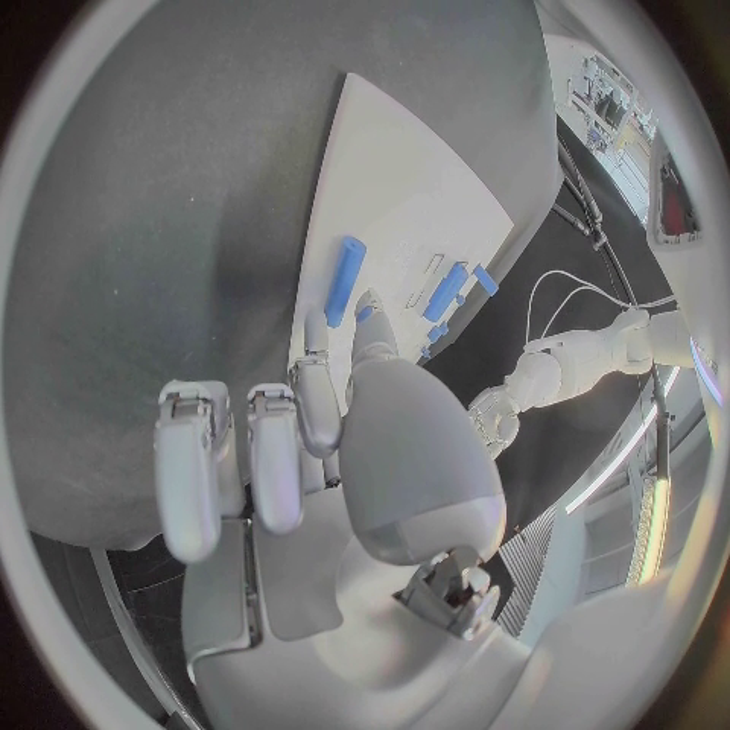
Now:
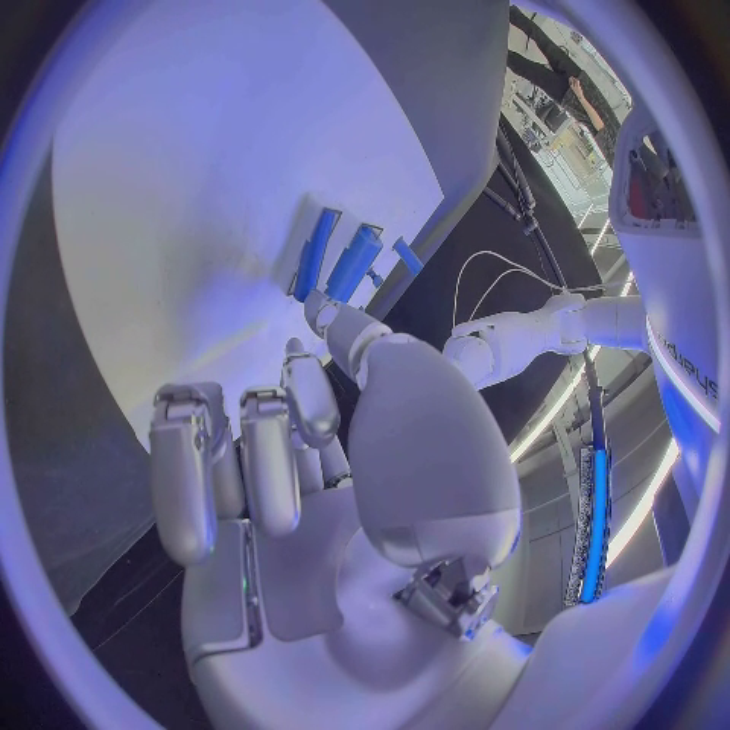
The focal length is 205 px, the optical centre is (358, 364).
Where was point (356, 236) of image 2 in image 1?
[452, 269]
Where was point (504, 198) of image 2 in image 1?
[572, 213]
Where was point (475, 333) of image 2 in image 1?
[546, 350]
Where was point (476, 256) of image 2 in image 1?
[547, 275]
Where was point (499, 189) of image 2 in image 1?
[567, 204]
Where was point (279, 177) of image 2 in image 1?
[409, 234]
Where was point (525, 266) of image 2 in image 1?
[594, 284]
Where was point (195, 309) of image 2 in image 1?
[349, 311]
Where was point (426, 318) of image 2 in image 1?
[500, 337]
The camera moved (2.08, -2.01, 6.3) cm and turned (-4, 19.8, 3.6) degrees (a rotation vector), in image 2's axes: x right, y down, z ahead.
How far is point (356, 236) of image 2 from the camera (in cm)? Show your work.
Same point in image 1: (452, 269)
Lens distortion: too large to triangulate
Depth by eye ~ 12.9 cm
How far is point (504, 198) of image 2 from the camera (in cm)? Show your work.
Same point in image 1: (572, 213)
Lens distortion: too large to triangulate
Depth by eye ~ 49.7 cm
